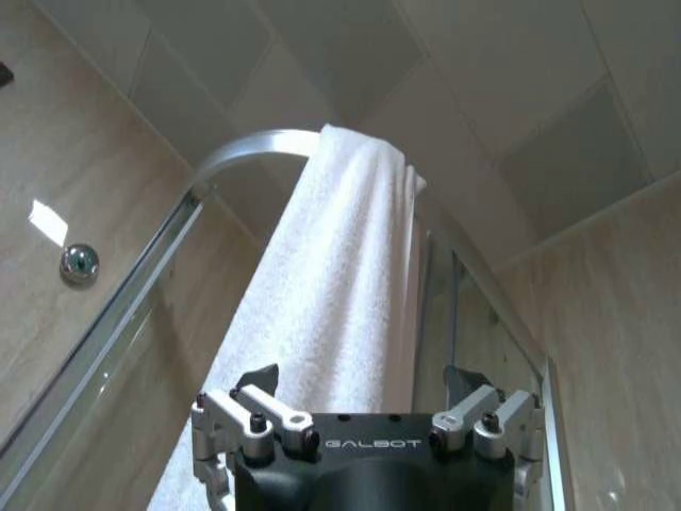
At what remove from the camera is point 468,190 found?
3.414 feet

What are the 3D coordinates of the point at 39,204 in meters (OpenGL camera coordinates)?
(-0.859, 0.118, -0.979)

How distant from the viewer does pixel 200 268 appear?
4.057 feet

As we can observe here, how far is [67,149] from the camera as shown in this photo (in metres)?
1.07

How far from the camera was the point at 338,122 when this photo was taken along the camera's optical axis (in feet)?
3.41

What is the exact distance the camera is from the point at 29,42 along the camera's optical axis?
1095 mm

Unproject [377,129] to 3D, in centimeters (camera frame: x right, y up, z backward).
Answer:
(10.3, 28.9, -101.7)

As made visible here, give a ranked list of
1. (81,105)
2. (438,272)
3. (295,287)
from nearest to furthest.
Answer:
(295,287) < (438,272) < (81,105)

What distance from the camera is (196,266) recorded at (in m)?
1.23

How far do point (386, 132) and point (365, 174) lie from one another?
0.47 m

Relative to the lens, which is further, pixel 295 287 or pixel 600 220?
pixel 600 220

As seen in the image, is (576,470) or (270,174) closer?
(576,470)

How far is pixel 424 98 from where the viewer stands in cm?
93.1

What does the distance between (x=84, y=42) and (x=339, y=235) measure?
3.803 ft

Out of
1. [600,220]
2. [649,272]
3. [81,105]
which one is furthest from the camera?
[81,105]

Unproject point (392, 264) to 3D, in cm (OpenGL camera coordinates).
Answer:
(6.9, -0.4, -47.8)

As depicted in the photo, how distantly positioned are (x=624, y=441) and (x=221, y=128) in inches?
49.09

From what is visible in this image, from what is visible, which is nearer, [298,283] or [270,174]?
[298,283]

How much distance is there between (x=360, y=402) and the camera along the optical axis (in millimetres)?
344

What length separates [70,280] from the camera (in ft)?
3.19

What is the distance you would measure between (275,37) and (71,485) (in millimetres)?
999

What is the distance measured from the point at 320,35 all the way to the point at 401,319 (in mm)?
679

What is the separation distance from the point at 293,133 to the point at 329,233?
28.3 cm
